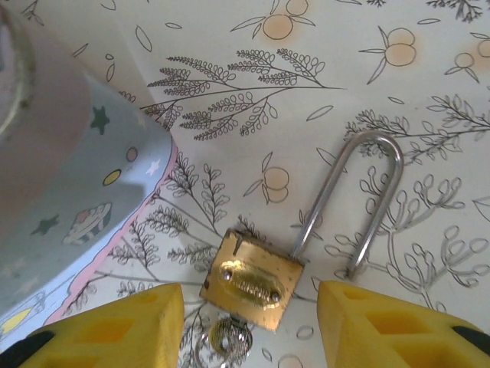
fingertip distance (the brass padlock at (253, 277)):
14 millimetres
